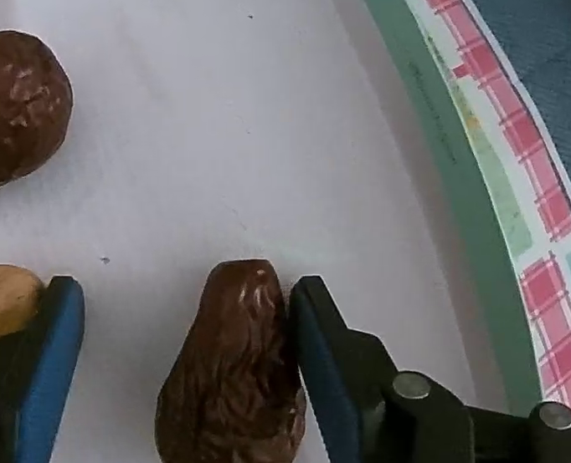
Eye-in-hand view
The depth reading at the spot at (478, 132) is 147 millimeters.
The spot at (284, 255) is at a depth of 134 millimeters.
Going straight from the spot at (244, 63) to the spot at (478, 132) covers 73 millimeters.
